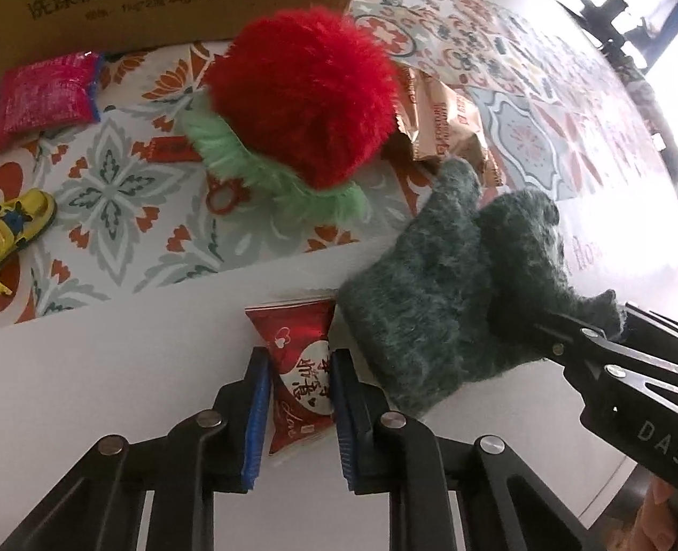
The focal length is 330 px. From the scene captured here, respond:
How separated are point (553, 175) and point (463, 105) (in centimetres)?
12.5

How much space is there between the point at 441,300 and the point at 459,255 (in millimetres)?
20

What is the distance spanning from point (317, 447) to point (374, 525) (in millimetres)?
55

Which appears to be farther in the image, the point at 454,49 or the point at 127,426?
the point at 454,49

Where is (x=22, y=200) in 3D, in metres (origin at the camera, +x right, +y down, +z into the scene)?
(-0.131, -0.032, 0.086)

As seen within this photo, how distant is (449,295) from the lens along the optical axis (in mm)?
121

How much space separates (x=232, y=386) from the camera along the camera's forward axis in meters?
0.093

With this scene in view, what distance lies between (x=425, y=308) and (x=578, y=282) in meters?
0.171

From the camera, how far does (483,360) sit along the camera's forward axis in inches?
4.94

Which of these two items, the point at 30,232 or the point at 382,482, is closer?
the point at 382,482

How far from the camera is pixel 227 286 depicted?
0.127m

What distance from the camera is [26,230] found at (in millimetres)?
90

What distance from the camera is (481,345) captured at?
0.411 ft

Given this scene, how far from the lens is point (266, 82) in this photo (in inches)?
3.54

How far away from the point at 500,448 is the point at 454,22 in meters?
0.340

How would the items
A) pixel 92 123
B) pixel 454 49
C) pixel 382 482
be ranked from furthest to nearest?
pixel 454 49 → pixel 92 123 → pixel 382 482

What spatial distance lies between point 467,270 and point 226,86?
11.3 cm

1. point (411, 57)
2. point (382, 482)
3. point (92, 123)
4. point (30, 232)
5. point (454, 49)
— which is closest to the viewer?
point (382, 482)

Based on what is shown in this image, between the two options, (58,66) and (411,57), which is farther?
(411,57)

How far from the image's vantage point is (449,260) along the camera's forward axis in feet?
0.398

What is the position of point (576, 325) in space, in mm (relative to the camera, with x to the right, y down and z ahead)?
(88, 18, 97)

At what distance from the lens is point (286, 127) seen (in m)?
0.098

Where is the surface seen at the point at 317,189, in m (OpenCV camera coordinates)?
(-0.008, -0.032, 0.122)
